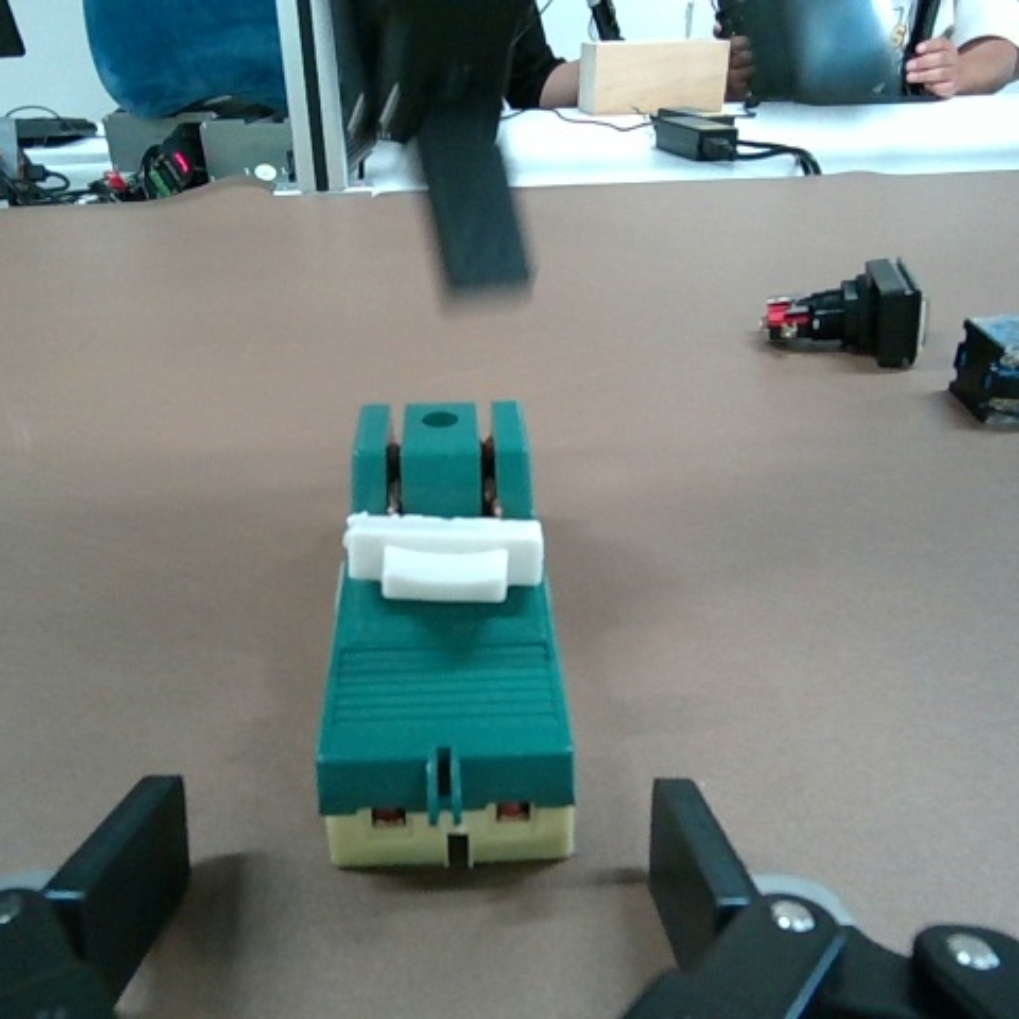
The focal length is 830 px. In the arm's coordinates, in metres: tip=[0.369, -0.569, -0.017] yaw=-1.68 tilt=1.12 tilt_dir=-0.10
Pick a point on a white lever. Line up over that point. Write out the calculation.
White lever: at (440, 557)
Where the gripper would land: (419, 829)
Error right in the picture ~ 0.005 m
Error up in the picture ~ 0.024 m
Picture right, in the arm's axes = (cos(yaw), sin(yaw)) = (cos(-1.68), sin(-1.68)) = (-0.109, -0.994)
Picture up, in the arm's axes = (-sin(yaw), cos(yaw)) = (0.994, -0.109)
Move = error right * picture right + error up * picture up = 0.005 * (-0.109, -0.994) + 0.024 * (0.994, -0.109) = (0.023, -0.008) m
Goal = tip + move = (0.369, -0.569) + (0.023, -0.008) = (0.392, -0.577) m
Distance to move = sqrt(0.023**2 + (-0.008)**2) = 0.024 m
Lined up already (within 0.02 m)? 0.024 >= 0.02, so no
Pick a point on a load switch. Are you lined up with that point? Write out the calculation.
Load switch: at (444, 682)
Where the gripper would land: (419, 829)
Error right in the picture ~ 0.007 m
Error up in the picture ~ 0.003 m
Picture right, in the arm's axes = (cos(yaw), sin(yaw)) = (cos(-1.68), sin(-1.68)) = (-0.109, -0.994)
Picture up, in the arm's axes = (-sin(yaw), cos(yaw)) = (0.994, -0.109)
Move = error right * picture right + error up * picture up = 0.007 * (-0.109, -0.994) + 0.003 * (0.994, -0.109) = (0.002, -0.007) m
Goal = tip + move = (0.369, -0.569) + (0.002, -0.007) = (0.371, -0.576) m
Distance to move = sqrt(0.002**2 + (-0.007)**2) = 0.007 m
Lined up (within 0.02 m)? 0.007 < 0.02, so yes
